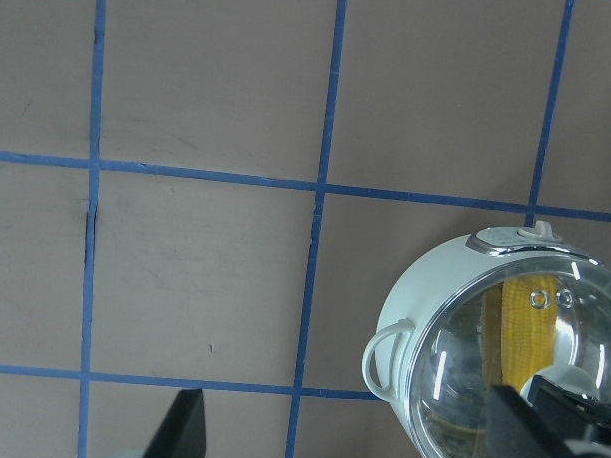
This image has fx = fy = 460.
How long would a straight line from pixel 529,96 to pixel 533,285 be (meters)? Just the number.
0.209
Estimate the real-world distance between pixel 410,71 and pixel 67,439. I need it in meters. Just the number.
0.566
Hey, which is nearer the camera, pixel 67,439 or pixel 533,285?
pixel 533,285
